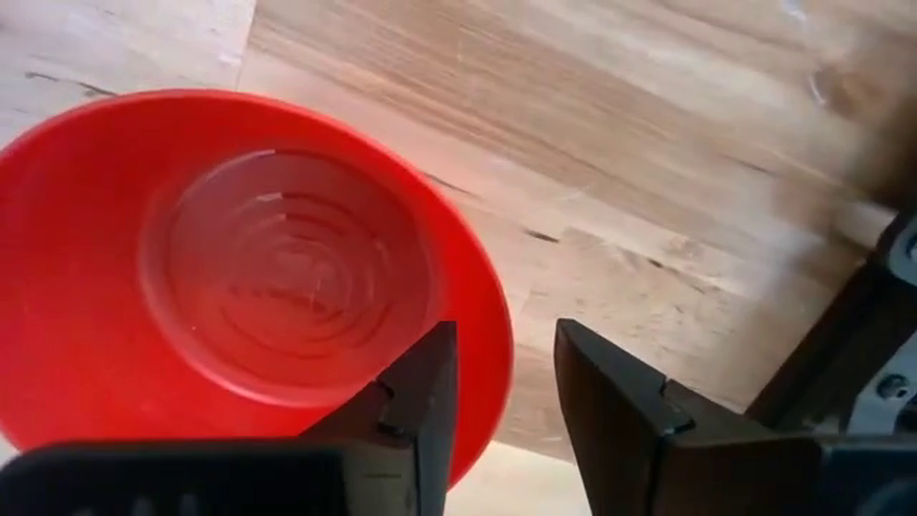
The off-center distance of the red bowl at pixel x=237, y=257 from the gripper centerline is 0.080m left.
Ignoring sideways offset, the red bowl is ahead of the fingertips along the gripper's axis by 0.037m.
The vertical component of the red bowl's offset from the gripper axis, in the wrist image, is 0.007m up.
